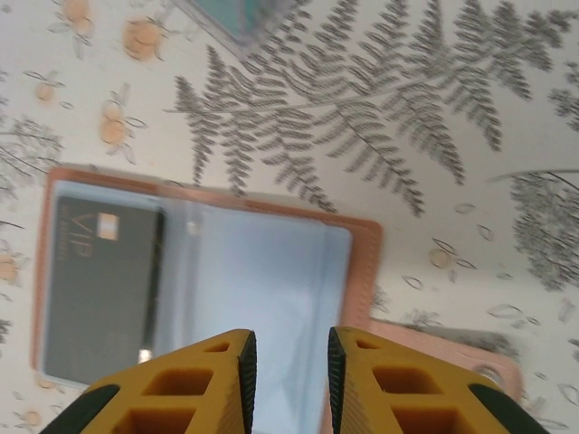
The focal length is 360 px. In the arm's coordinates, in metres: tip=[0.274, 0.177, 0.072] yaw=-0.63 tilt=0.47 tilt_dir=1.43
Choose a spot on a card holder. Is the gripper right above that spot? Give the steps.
Card holder: pixel (271, 272)
Spot straight below the gripper: (324, 289)
Offset right in the picture ≈ -0.023 m
Offset up in the picture ≈ 0.007 m
Picture right, in the arm's axes = (cos(yaw), sin(yaw)) = (cos(-0.63), sin(-0.63)) = (0.808, -0.589)
Picture up, in the arm's axes = (-sin(yaw), cos(yaw)) = (0.589, 0.808)
Move = offset right × picture right + offset up × picture up = -0.023 × (0.808, -0.589) + 0.007 × (0.589, 0.808) = (-0.014, 0.019) m
New position = tip + move = (0.274, 0.177) + (-0.014, 0.019) = (0.260, 0.196) m
Distance to move = √((-0.014)² + 0.019²) = 0.024 m
Lined up (within 0.02 m)? 0.024 ≥ 0.02, so no
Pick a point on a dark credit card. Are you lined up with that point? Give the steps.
Dark credit card: pixel (99, 289)
Spot straight below the gripper: (324, 289)
Offset right in the picture ≈ -0.102 m
Offset up in the picture ≈ -0.003 m
Picture right, in the arm's axes = (cos(yaw), sin(yaw)) = (cos(-0.63), sin(-0.63)) = (0.808, -0.589)
Picture up, in the arm's axes = (-sin(yaw), cos(yaw)) = (0.589, 0.808)
Move = offset right × picture right + offset up × picture up = -0.102 × (0.808, -0.589) + (-0.003) × (0.589, 0.808) = (-0.084, 0.058) m
New position = tip + move = (0.274, 0.177) + (-0.084, 0.058) = (0.190, 0.235) m
Distance to move = √((-0.084)² + 0.058²) = 0.102 m
Lined up (within 0.02 m)? 0.102 ≥ 0.02, so no
